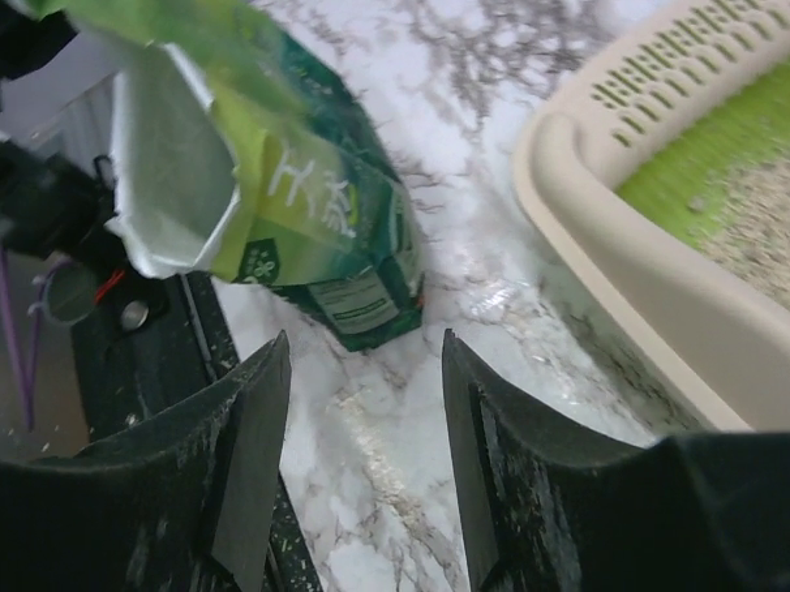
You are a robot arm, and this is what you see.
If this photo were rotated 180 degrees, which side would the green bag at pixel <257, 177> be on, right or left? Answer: right
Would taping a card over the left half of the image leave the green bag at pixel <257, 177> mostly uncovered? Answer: no
